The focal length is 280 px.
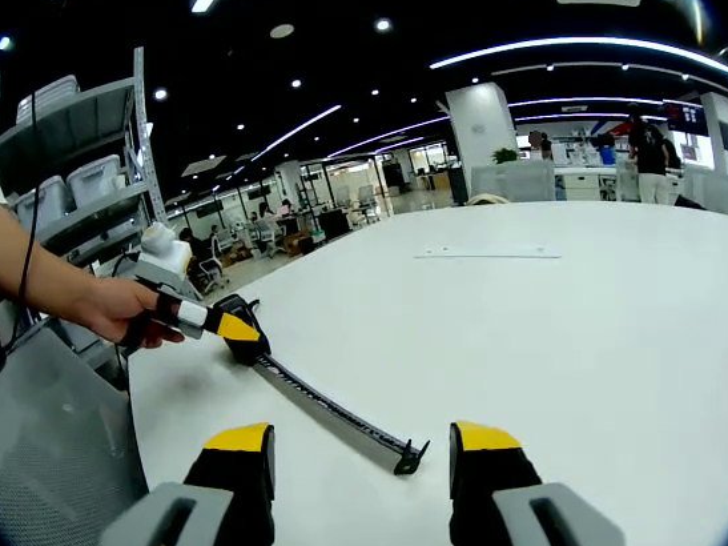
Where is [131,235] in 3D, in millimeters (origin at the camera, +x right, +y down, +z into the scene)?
(-1897, -353, 1705)

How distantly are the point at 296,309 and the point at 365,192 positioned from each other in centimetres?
525.8

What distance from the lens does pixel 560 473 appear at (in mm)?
104

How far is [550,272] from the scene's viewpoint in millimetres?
351

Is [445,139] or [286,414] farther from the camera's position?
[445,139]

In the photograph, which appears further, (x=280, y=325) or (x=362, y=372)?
(x=280, y=325)

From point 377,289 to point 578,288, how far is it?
1.027 ft

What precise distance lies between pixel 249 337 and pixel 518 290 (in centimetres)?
34.1

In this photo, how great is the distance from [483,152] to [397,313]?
5352 mm

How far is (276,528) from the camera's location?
4.62 inches

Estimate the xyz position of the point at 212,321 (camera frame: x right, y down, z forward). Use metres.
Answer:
(-0.172, 0.053, 0.282)

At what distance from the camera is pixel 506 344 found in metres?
0.242

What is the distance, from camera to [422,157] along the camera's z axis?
556.8 cm

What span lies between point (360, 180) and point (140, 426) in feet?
19.065

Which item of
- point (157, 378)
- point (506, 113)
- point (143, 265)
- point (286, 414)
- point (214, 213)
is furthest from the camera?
point (214, 213)

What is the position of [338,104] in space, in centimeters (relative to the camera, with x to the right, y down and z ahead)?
(-45.4, -308.8, 447.3)

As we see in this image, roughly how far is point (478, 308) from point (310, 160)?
19.763 ft

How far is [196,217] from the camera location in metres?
4.974

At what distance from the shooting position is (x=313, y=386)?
26.1 cm

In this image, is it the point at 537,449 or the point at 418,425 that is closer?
the point at 537,449

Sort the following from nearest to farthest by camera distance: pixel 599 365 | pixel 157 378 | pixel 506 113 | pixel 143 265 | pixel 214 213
pixel 599 365
pixel 143 265
pixel 157 378
pixel 506 113
pixel 214 213

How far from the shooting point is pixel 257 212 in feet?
18.013

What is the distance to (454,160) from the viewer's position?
17.468 ft
